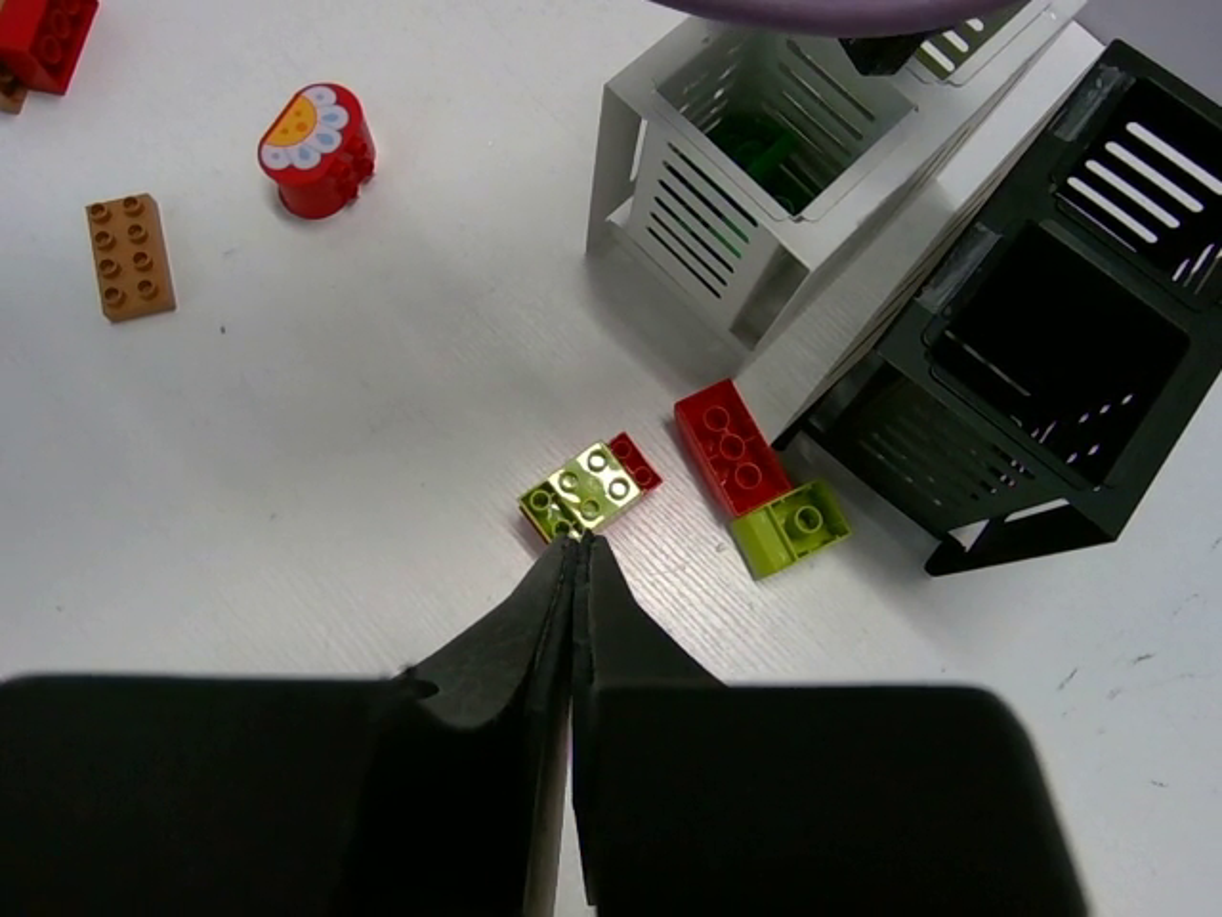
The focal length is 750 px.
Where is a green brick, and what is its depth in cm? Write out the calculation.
Location: (799, 524)
Opposite edges: (743, 552), (837, 505)
Apparent span = √((837 - 743)² + (552 - 505)²) = 105 px
Actual span ≈ 5.1 cm
Distance = focal length · actual span / apparent span = 750 · 5.1 / 105 = 36.4 cm
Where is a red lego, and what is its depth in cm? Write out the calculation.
Location: (739, 467)
Opposite edges: (699, 392), (761, 504)
Apparent span = √((761 - 699)² + (504 - 392)²) = 128 px
Actual span ≈ 6.3 cm
Distance = focal length · actual span / apparent span = 750 · 6.3 / 128 = 36.9 cm
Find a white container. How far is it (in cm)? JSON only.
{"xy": [749, 249], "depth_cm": 30.9}
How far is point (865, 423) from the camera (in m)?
0.33
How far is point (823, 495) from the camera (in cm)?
36.2
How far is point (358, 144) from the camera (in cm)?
38.4
